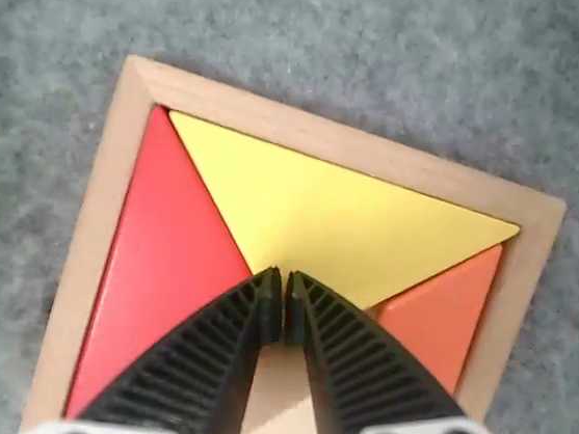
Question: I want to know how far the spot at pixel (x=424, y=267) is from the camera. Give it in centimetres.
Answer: Its depth is about 13.3 centimetres.

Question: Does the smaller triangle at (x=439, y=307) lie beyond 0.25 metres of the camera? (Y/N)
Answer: N

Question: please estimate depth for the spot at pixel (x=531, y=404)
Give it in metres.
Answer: Depth: 0.147 metres.

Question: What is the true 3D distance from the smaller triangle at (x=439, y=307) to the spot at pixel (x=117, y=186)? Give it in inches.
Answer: Straight line: 3.8 inches.

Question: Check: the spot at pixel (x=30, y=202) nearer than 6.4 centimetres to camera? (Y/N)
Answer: N

